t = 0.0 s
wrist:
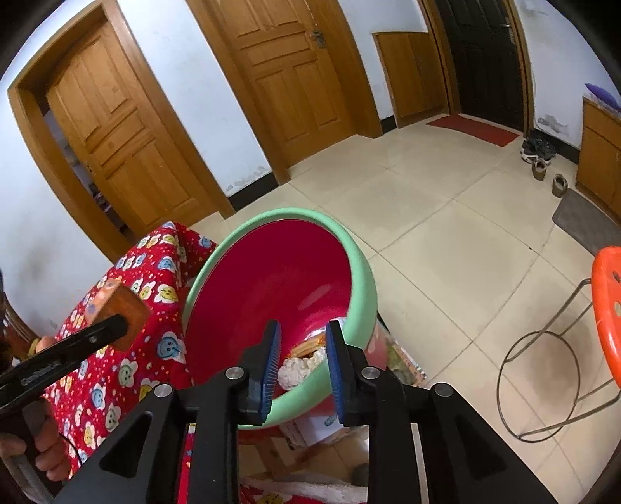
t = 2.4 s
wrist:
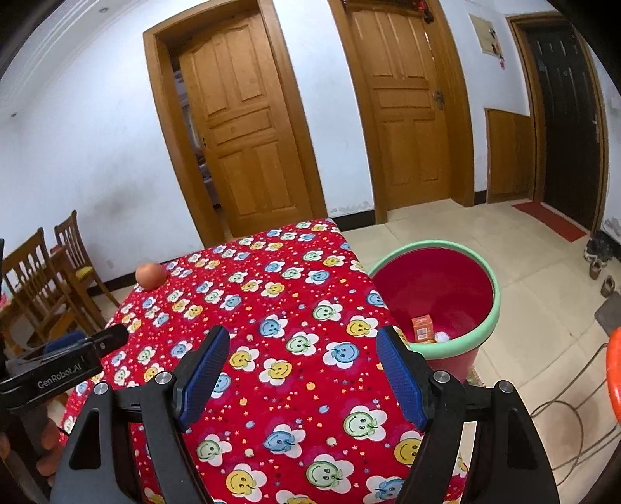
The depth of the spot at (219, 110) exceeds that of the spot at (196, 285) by 1.05 meters.
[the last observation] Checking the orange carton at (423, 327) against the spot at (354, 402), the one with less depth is the spot at (354, 402).
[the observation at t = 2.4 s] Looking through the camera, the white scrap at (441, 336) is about 0.46 meters away.
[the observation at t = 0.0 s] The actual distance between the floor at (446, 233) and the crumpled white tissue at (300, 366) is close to 0.81 meters.
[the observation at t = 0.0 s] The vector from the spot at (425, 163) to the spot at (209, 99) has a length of 1.34 meters.
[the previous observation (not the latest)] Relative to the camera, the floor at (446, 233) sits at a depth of 0.84 meters.
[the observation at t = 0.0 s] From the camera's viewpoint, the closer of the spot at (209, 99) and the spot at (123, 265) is the spot at (123, 265).
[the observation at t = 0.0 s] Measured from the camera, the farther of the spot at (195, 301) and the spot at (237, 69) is the spot at (237, 69).
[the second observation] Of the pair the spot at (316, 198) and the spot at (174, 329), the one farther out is the spot at (316, 198).
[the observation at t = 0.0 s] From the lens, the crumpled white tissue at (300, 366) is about 0.36 meters away.
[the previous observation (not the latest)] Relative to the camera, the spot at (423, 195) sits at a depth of 1.04 meters.
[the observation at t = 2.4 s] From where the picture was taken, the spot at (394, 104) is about 1.46 meters away.
